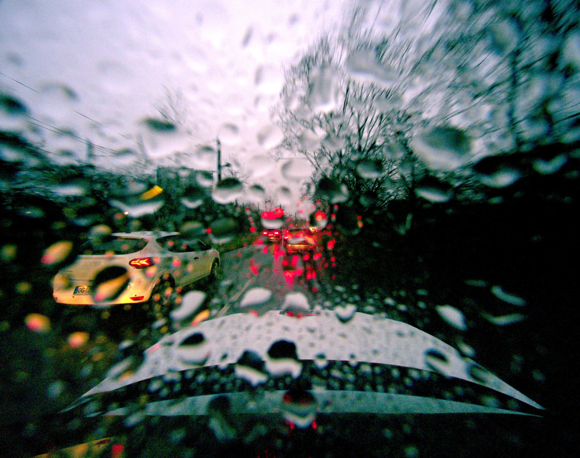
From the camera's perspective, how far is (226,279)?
668 centimetres

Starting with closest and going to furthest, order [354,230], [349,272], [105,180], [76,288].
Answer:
[76,288] → [349,272] → [354,230] → [105,180]

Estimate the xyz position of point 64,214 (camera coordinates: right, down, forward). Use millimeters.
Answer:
(-31115, -1748, 29463)

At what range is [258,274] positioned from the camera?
752 centimetres

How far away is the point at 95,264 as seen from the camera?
317 centimetres

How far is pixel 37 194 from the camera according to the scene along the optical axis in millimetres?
27667

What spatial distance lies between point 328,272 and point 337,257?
1.04m

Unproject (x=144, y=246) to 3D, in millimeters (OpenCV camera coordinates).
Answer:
(-2535, 319, 3675)

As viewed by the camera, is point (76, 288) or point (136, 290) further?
point (136, 290)

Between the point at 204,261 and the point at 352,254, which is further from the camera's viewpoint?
the point at 352,254

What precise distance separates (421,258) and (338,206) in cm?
2090

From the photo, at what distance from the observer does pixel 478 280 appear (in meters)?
4.04

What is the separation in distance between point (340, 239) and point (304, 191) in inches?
689

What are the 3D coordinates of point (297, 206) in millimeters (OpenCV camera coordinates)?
(185, -1081, 11339)

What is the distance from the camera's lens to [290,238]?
11344 millimetres

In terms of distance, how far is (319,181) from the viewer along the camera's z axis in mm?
16447

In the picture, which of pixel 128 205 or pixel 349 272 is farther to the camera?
pixel 128 205

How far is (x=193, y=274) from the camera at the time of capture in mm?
4909

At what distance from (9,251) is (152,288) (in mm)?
24310

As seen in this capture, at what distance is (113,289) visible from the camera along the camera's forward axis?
10.3 ft

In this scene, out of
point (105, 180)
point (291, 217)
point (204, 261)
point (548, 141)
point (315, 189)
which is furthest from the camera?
point (105, 180)

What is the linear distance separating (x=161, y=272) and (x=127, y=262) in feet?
2.56

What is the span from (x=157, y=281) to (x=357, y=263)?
6329 mm
